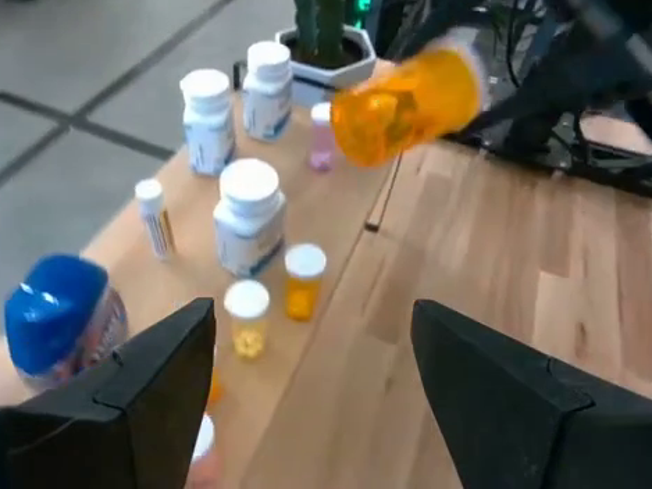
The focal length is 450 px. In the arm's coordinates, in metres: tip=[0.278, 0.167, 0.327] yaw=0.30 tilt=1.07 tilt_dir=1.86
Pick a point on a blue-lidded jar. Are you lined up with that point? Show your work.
Blue-lidded jar: pixel (57, 316)
Where the gripper would land if it went straight down: below the image
Gap right in the image ~ -0.124 m
Gap up in the image ~ 0.066 m
Image right, in the arm's axes = (cos(yaw), sin(yaw)) = (cos(0.30), sin(0.30)) = (0.955, 0.296)
Image up, in the arm's axes = (-sin(yaw), cos(yaw)) = (-0.296, 0.955)
Move = gap right * image right + gap up * image up = -0.124 * (0.955, 0.296) + 0.066 * (-0.296, 0.955) = (-0.138, 0.026) m
Target = tip + move = (0.278, 0.167) + (-0.138, 0.026) = (0.140, 0.193) m
Length of the move = sqrt((-0.138)**2 + 0.026**2) = 0.140 m
Lined up (within 0.02 m)? 0.140 >= 0.02, so no
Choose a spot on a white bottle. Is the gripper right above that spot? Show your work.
White bottle: pixel (249, 211)
Where the gripper would land if it went straight down: below the image
Gap right in the image ~ -0.031 m
Gap up in the image ~ 0.151 m
Image right, in the arm's axes = (cos(yaw), sin(yaw)) = (cos(0.30), sin(0.30)) = (0.955, 0.296)
Image up, in the arm's axes = (-sin(yaw), cos(yaw)) = (-0.296, 0.955)
Move = gap right * image right + gap up * image up = -0.031 * (0.955, 0.296) + 0.151 * (-0.296, 0.955) = (-0.074, 0.135) m
Target = tip + move = (0.278, 0.167) + (-0.074, 0.135) = (0.204, 0.302) m
Length of the move = sqrt((-0.074)**2 + 0.135**2) = 0.154 m
Lined up (within 0.02 m)? 0.154 >= 0.02, so no
